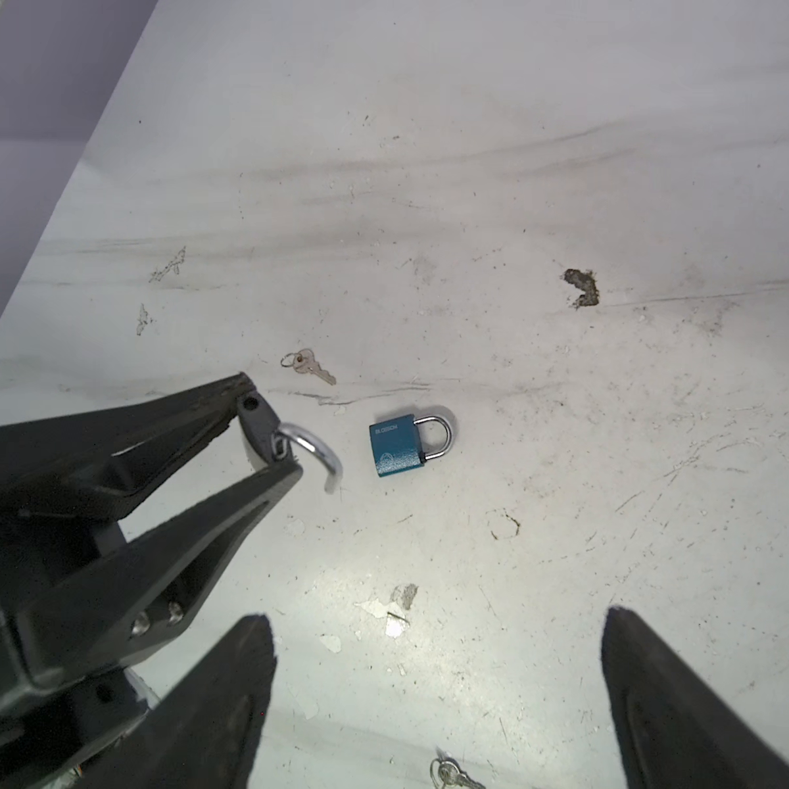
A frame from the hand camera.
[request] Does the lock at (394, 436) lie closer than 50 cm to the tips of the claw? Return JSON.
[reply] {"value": true}
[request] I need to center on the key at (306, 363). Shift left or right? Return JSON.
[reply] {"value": "left"}
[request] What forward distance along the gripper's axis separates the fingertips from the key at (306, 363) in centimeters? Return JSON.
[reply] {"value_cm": 27.7}
